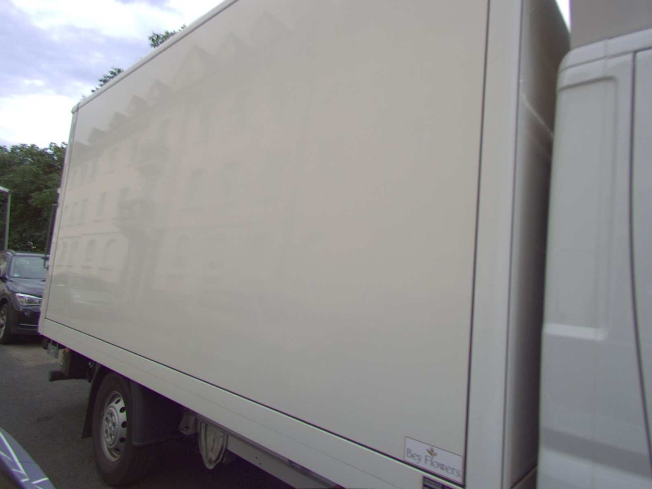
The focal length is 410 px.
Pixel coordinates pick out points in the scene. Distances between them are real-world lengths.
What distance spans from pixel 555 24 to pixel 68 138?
426 cm

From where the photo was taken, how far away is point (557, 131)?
1043 mm

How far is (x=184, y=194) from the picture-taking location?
7.98 feet

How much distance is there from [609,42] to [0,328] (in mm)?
9602

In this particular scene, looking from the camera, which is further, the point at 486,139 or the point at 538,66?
the point at 486,139

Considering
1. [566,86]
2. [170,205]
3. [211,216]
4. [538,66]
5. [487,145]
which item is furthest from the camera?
[170,205]

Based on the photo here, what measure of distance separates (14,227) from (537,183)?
32.8 m

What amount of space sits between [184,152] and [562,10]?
6.59 feet

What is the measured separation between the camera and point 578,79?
1018 mm

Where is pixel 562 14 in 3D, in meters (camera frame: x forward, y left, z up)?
(1.14, -0.67, 0.63)

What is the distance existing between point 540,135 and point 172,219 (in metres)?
1.69

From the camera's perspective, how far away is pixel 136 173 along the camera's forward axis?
282 cm

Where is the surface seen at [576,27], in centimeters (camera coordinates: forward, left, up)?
(109, -67, 57)

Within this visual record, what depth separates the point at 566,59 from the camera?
1.06 metres

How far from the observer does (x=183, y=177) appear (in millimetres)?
2370

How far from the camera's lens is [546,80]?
1.07 meters

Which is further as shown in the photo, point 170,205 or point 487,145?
point 170,205

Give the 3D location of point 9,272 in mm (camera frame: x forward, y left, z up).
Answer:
(7284, 5648, -490)

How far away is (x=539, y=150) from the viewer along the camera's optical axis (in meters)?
1.11

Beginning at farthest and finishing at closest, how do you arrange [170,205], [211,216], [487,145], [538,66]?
1. [170,205]
2. [211,216]
3. [487,145]
4. [538,66]

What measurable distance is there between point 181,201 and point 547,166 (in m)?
2.01

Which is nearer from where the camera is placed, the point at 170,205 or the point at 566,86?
the point at 566,86

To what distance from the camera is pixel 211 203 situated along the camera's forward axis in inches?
87.0
